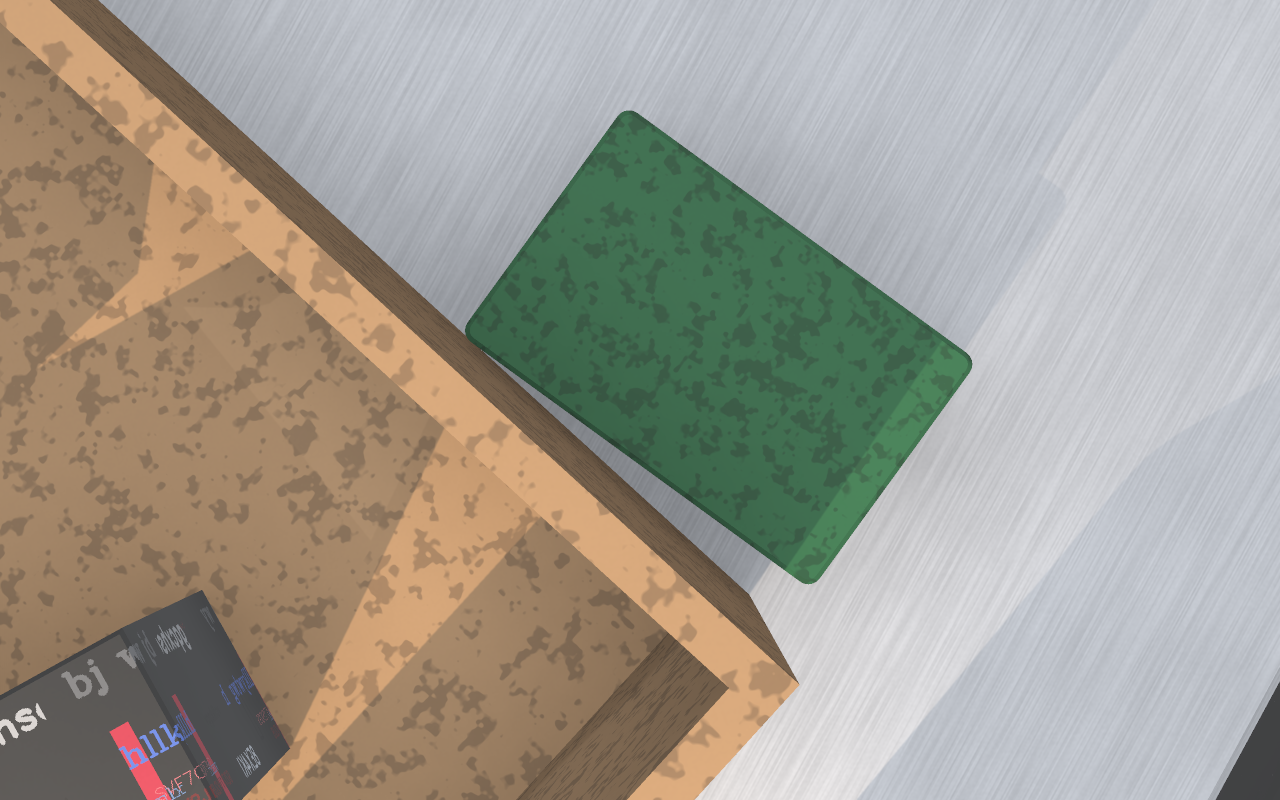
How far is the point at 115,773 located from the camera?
471 mm

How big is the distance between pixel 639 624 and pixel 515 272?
0.08 metres

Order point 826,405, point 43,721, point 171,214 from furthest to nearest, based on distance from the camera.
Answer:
point 171,214 → point 826,405 → point 43,721

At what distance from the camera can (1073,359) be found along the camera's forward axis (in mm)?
564

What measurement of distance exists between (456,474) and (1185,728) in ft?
0.53

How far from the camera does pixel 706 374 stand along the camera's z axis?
1.724 feet

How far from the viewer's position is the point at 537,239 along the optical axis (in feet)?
1.72

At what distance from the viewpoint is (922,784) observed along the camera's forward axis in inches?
22.20

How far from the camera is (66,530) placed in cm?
56.0

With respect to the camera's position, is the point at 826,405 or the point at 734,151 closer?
the point at 826,405

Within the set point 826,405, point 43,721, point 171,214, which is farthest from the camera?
point 171,214

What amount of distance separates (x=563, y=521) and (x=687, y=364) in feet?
0.45

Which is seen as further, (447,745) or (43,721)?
(447,745)

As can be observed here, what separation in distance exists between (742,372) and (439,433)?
0.07 m

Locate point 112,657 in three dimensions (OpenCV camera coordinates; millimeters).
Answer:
(-93, 45, 471)

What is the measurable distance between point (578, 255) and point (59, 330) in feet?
0.38

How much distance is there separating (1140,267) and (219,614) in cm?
20.6

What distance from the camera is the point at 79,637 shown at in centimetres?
56.0

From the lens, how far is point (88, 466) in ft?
1.84

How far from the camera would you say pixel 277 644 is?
560 mm

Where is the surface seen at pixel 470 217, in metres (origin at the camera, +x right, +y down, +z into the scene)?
(-0.036, -0.038, 0.563)

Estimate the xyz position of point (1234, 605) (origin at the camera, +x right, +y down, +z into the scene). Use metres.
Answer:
(0.125, 0.043, 0.564)
